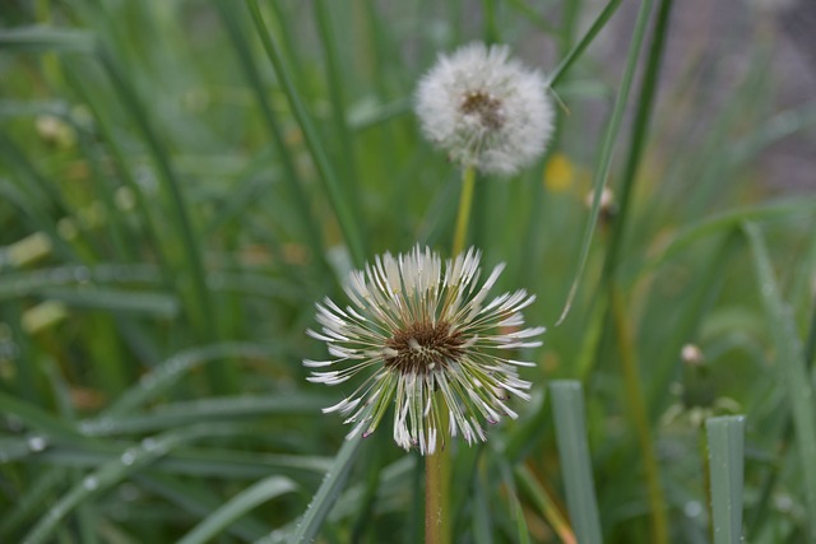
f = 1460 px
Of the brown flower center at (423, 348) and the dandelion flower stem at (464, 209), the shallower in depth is the brown flower center.
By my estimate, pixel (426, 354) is 263 millimeters from the camera.
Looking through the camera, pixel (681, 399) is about 357 millimeters away.
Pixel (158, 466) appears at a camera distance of 385 millimeters.
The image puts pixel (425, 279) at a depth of 265 millimeters.
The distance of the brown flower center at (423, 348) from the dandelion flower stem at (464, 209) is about 54 millimeters.
